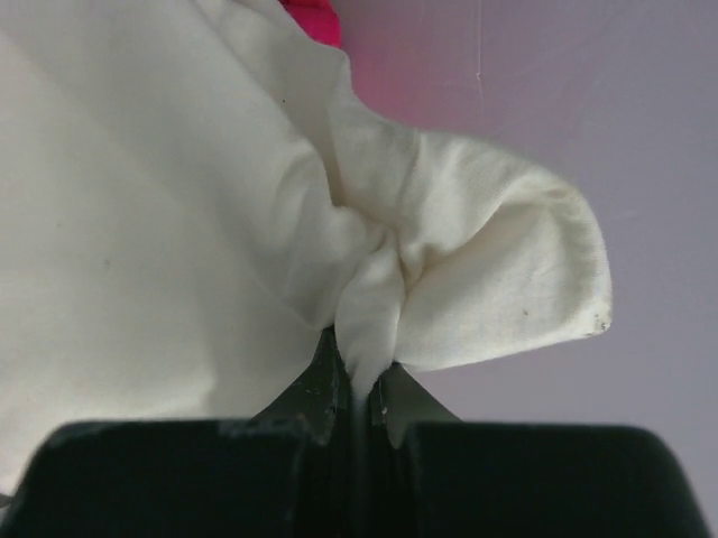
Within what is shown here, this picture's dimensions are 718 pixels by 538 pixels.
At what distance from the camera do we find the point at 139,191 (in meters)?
0.174

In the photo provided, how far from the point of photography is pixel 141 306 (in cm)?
18.3

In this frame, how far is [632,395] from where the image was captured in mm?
227

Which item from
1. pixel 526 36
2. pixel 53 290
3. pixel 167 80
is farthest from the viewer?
pixel 526 36

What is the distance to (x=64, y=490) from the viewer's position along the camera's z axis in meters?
0.030

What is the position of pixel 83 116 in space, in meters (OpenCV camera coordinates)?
(-0.109, -0.061, 0.168)

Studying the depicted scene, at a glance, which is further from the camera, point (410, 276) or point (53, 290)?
point (53, 290)

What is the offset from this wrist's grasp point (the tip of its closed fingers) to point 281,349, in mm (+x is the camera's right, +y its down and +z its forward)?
(-28, 8, 10)

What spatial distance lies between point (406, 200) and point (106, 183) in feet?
0.418

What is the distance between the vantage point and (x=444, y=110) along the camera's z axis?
0.244 meters

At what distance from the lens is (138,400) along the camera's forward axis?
0.606 feet

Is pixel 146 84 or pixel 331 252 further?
pixel 146 84

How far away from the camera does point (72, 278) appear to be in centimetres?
18.4

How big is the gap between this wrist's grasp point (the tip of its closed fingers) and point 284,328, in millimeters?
28

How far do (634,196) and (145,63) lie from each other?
21.0 cm

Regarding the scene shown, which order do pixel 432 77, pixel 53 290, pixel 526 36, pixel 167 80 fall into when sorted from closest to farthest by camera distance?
pixel 167 80 → pixel 53 290 → pixel 526 36 → pixel 432 77

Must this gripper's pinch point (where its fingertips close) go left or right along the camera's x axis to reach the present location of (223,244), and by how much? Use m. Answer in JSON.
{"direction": "left", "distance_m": 0.051}

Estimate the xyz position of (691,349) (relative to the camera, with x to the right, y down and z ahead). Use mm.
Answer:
(154, 35, 203)

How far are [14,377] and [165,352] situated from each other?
0.199ft

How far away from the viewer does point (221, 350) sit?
0.174m

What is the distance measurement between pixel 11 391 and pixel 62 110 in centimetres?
11.4

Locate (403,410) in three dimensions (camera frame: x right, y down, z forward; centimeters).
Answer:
(0.7, 2.3, 7.5)

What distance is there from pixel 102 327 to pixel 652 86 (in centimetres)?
25.1

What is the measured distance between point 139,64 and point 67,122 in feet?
0.129

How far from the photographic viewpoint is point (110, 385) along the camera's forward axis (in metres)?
0.185

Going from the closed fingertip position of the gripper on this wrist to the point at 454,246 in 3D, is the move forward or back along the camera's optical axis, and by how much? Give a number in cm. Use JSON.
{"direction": "back", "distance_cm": 2.0}

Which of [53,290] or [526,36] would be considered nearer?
[53,290]
